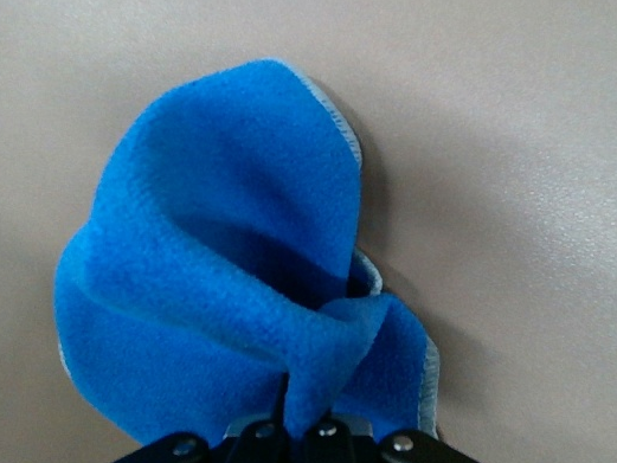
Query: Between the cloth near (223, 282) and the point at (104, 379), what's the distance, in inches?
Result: 2.9 in
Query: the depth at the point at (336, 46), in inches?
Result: 6.5 in
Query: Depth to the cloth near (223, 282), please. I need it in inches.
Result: 4.6 in
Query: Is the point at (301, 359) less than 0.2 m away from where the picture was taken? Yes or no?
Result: yes
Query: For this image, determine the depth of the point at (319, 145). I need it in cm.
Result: 14.9 cm
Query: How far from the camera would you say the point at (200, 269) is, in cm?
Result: 11.8 cm
